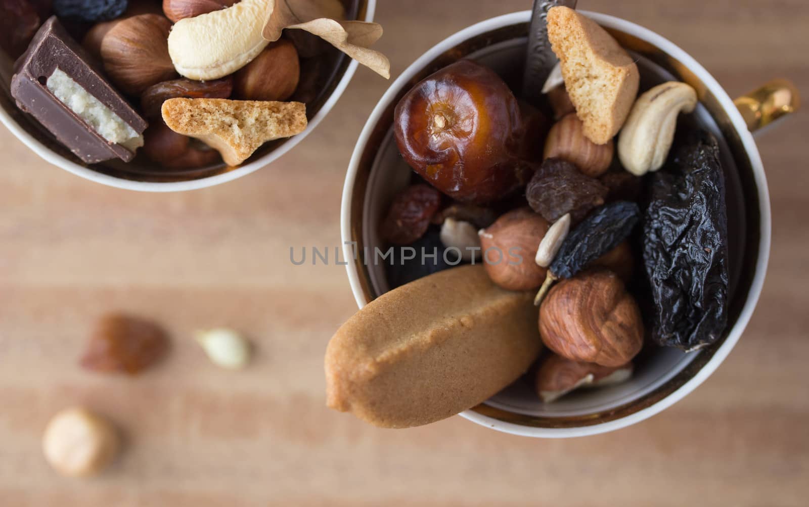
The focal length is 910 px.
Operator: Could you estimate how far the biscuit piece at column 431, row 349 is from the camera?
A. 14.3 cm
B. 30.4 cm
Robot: A
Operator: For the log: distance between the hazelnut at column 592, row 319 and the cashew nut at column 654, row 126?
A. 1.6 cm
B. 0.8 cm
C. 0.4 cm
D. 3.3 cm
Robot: D
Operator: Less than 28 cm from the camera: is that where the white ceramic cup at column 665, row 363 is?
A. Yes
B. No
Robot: A
